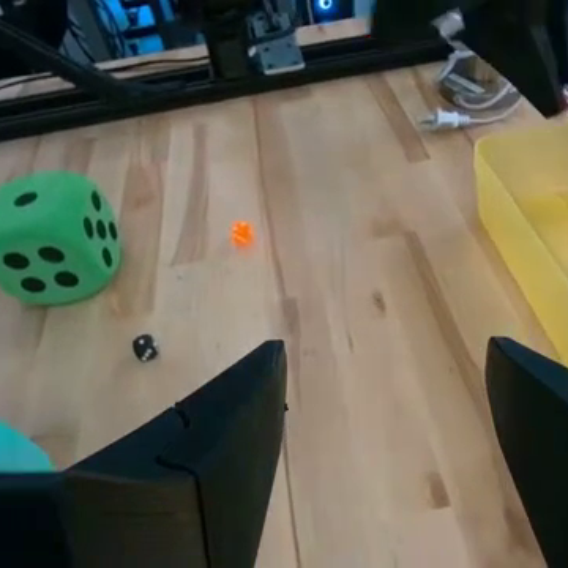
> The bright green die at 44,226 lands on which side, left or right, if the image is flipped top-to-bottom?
left
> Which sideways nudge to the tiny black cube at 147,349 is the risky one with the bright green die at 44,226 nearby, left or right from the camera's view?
left
